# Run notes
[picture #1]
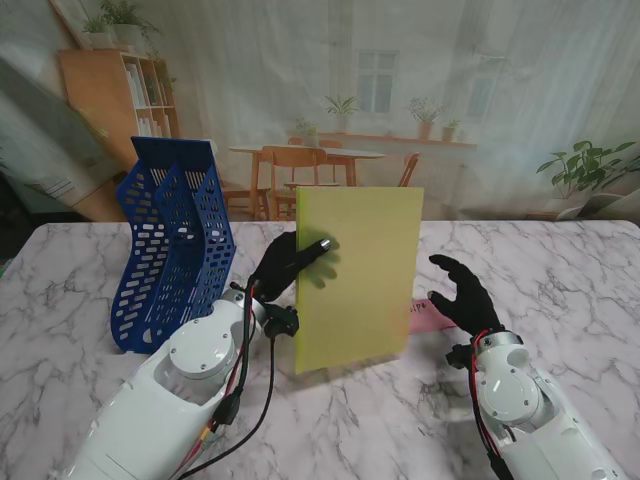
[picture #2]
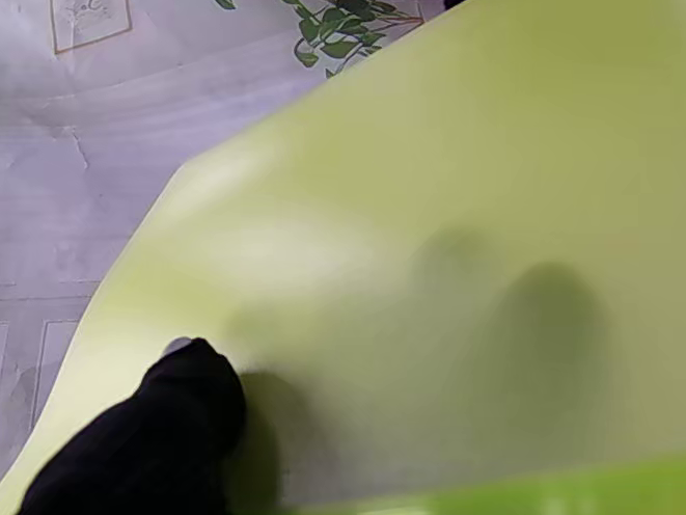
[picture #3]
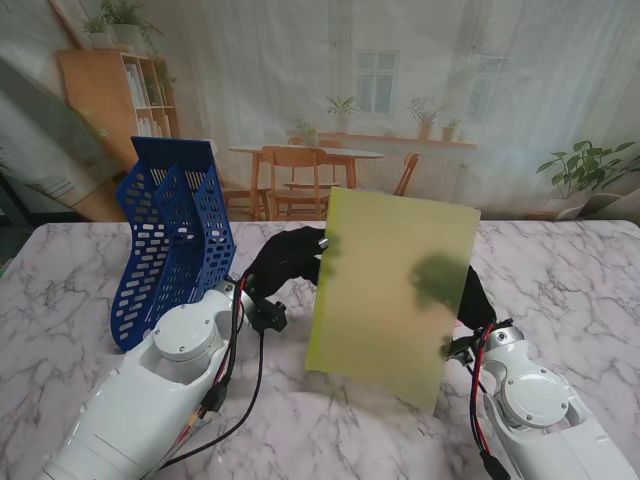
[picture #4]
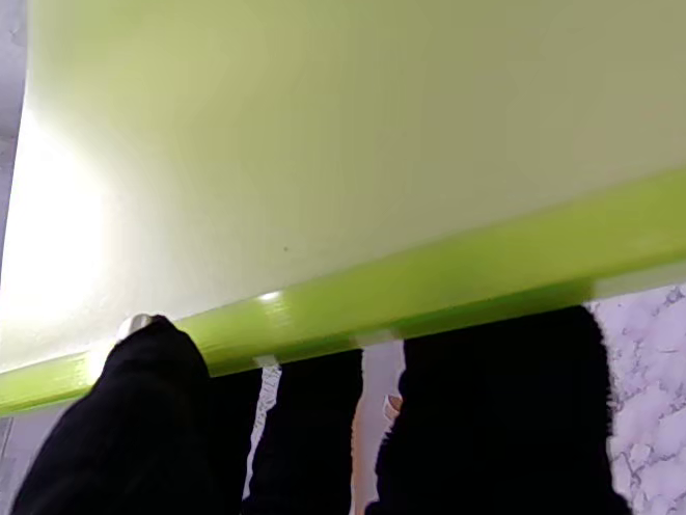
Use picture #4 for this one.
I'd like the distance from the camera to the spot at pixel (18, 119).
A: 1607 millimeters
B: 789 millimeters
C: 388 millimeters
B: 789 millimeters
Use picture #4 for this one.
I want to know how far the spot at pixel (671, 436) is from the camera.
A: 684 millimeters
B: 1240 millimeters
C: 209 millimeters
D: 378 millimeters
D: 378 millimeters
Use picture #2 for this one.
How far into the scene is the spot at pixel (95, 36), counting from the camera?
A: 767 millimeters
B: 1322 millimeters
A: 767 millimeters
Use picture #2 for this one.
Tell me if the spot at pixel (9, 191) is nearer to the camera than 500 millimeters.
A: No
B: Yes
A: No
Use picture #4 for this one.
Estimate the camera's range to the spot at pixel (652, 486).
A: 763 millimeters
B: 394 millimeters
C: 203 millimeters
B: 394 millimeters
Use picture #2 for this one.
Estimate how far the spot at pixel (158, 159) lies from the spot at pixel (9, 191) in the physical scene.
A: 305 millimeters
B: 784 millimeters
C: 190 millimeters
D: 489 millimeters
C: 190 millimeters
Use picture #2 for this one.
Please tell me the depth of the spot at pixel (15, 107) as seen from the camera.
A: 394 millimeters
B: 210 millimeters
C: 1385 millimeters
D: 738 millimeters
D: 738 millimeters
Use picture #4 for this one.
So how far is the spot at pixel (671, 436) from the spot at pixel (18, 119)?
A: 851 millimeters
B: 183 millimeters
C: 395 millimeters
A: 851 millimeters
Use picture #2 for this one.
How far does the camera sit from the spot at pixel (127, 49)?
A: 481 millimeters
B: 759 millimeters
B: 759 millimeters
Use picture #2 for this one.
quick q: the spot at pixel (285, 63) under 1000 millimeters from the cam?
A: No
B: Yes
B: Yes
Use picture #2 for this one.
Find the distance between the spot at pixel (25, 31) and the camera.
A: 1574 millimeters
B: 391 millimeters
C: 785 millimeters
C: 785 millimeters
